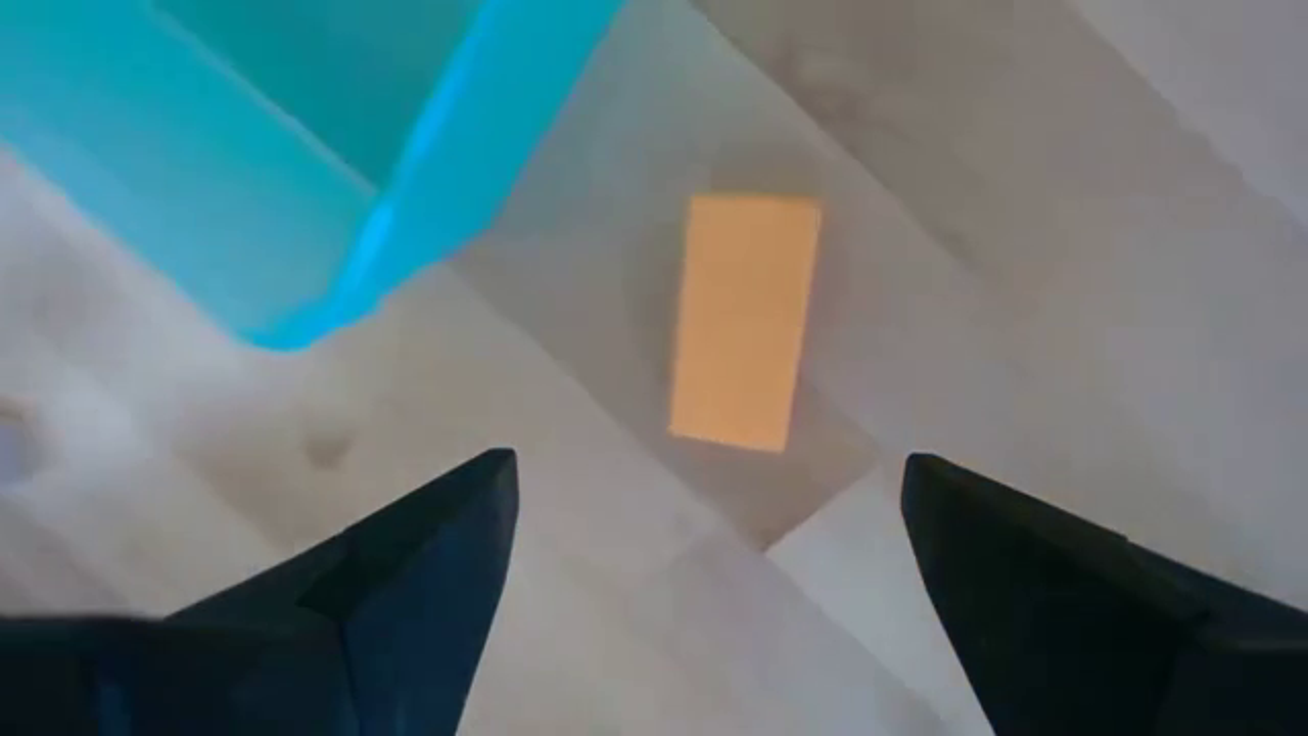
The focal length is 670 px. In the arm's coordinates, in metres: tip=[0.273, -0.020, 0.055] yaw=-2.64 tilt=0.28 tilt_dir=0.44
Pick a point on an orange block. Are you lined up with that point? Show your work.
Orange block: at (746, 319)
Spot straight below the gripper: (763, 360)
Offset right in the picture ≈ -0.005 m
Offset up in the picture ≈ 0.010 m
Picture right, in the arm's axes = (cos(yaw), sin(yaw)) = (cos(-2.64), sin(-2.64)) = (-0.877, -0.481)
Picture up, in the arm's axes = (-sin(yaw), cos(yaw)) = (0.481, -0.877)
Move = offset right × picture right + offset up × picture up = -0.005 × (-0.877, -0.481) + 0.010 × (0.481, -0.877) = (0.009, -0.006) m
Target = tip + move = (0.273, -0.020) + (0.009, -0.006) = (0.282, -0.026) m
Length of the move = √(0.009² + (-0.006)²) = 0.011 m
Lined up (within 0.02 m)? 0.011 < 0.02, so yes
